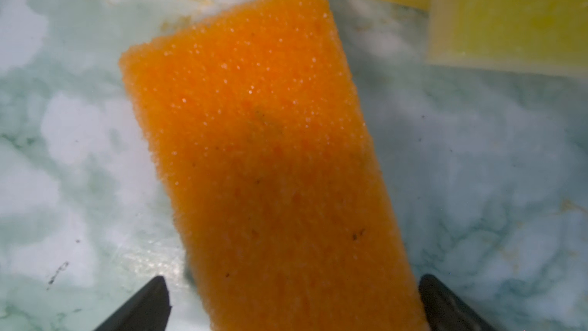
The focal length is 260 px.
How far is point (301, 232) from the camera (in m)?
0.08
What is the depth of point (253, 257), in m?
0.08
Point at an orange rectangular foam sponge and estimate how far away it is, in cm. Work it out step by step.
Position in the image: (242, 90)
Edge pixels: (175, 223), (377, 160)
Span in pixels = √((377 − 175)² + (223 − 160)²) = 212 px
Real span ≈ 6.8 cm
Depth = focal length × real span ÷ span in pixels = 260 × 6.8 ÷ 212 = 8.3 cm
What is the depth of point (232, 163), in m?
0.08
